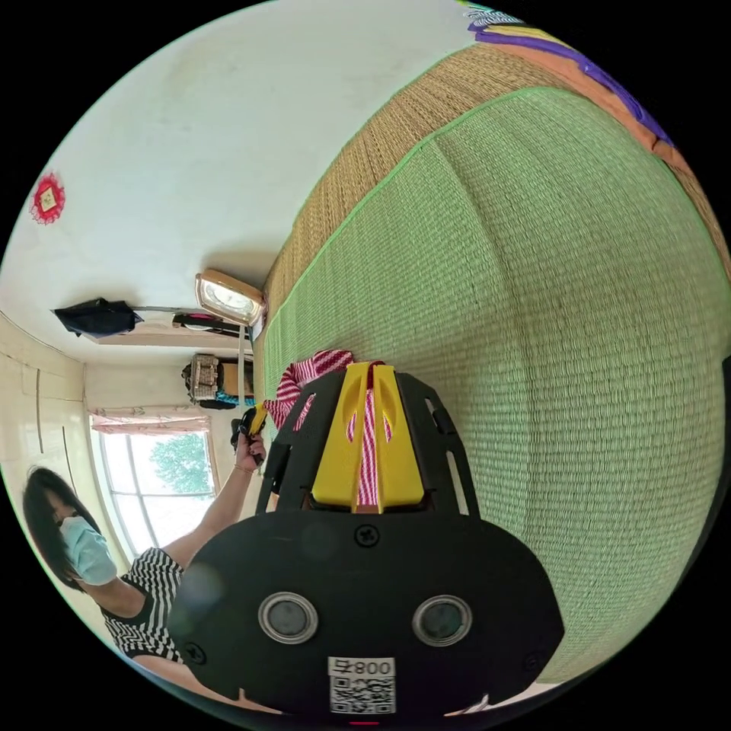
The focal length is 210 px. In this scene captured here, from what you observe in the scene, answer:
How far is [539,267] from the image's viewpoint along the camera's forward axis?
9.1 centimetres

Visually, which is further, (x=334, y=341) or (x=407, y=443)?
(x=334, y=341)

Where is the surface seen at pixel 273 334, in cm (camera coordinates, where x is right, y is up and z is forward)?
(-27.1, 11.3, 60.4)

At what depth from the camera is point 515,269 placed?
10.3cm

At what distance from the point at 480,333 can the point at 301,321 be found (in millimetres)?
343

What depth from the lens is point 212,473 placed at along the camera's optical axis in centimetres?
195.7

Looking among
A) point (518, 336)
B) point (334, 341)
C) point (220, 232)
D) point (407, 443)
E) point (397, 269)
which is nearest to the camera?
point (407, 443)

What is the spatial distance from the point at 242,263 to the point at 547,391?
834mm

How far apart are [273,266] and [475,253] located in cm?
70.3

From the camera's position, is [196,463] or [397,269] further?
[196,463]

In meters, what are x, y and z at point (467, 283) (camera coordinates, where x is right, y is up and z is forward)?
(0.074, 0.063, 0.133)

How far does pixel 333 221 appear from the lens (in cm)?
30.6

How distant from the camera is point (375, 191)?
8.53 inches

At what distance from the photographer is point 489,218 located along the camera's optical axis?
0.366ft

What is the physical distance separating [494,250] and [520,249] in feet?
0.060

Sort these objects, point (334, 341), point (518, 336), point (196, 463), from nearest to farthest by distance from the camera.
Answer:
point (518, 336) → point (334, 341) → point (196, 463)

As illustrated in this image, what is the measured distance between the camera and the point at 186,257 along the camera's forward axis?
1.648 ft

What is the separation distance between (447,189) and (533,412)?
186 mm

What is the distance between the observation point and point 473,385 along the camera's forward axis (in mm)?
133

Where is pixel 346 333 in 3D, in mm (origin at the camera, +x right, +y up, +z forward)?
(-21, 49, 266)

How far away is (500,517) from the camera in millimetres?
107

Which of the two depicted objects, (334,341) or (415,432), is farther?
(334,341)

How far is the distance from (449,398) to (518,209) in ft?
0.473
